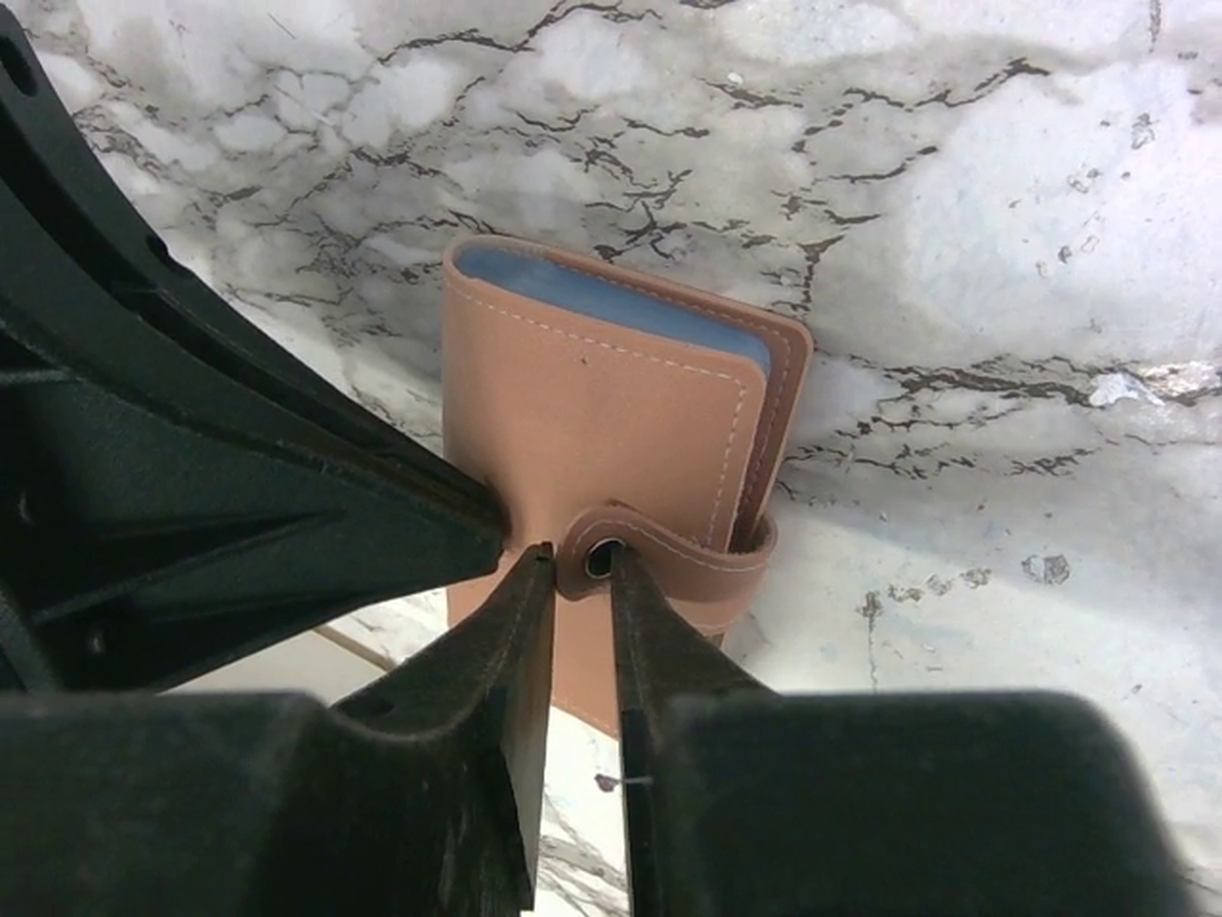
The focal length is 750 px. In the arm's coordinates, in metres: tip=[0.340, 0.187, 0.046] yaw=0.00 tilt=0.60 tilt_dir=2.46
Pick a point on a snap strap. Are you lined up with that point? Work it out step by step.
Snap strap: at (686, 554)
Spot straight below the gripper: (590, 559)
Offset right in the picture ≈ 0.019 m
Offset up in the picture ≈ 0.005 m
Picture right, in the arm's axes = (cos(yaw), sin(yaw)) = (cos(0.00), sin(0.00)) = (1.000, 0.000)
Picture up, in the arm's axes = (-sin(yaw), cos(yaw)) = (0.000, 1.000)
Move = offset right × picture right + offset up × picture up = 0.019 × (1.000, 0.000) + 0.005 × (0.000, 1.000) = (0.019, 0.005) m
Target = tip + move = (0.340, 0.187) + (0.019, 0.005) = (0.359, 0.192) m
Length of the move = √(0.019² + 0.005²) = 0.01965 m
Lined up (within 0.02 m)? 0.01965 < 0.02, so yes
